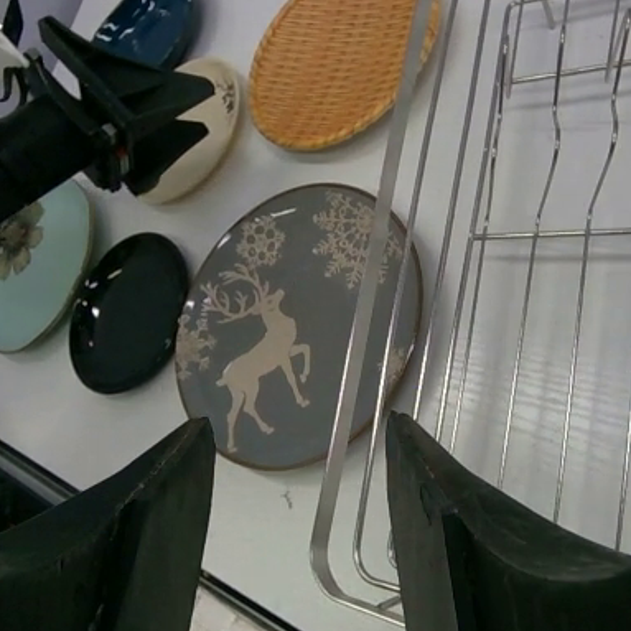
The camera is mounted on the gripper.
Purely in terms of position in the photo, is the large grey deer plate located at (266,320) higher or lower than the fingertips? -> Higher
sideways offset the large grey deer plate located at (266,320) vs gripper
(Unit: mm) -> 36 millimeters to the left
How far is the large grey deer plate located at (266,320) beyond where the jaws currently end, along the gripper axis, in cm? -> Approximately 24.6 centimeters
